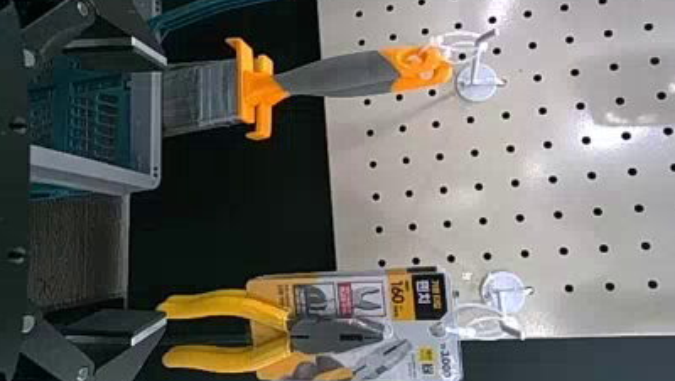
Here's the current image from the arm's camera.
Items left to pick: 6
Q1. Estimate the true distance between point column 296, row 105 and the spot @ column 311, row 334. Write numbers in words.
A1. twenty-four centimetres

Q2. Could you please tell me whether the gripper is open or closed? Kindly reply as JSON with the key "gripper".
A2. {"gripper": "open"}

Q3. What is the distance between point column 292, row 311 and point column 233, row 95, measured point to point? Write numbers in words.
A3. seventeen centimetres

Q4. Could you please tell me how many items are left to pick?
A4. 6 items

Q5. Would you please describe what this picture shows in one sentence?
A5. A robot's gripper is facing a light-coloured pegboard where a grey-and-orange handled tool and a packaged pair of pliers with yellow handles hang from hooks, with a teal basket off to one side.

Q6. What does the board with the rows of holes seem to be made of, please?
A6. Painted metal, it seems

